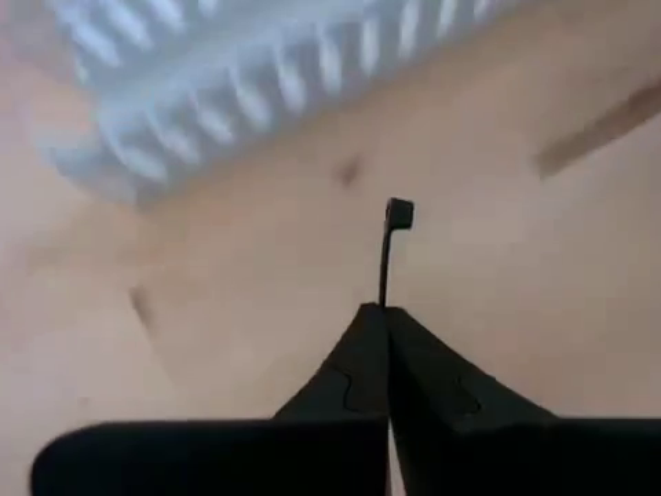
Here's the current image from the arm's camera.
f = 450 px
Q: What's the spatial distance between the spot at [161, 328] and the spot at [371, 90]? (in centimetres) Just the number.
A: 12.2
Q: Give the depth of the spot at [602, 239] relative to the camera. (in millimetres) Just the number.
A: 153
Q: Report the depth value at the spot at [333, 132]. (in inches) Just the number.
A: 6.8
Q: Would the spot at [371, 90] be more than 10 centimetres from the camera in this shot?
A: yes
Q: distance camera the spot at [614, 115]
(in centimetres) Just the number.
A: 15.7
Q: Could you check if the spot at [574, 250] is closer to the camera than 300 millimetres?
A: yes
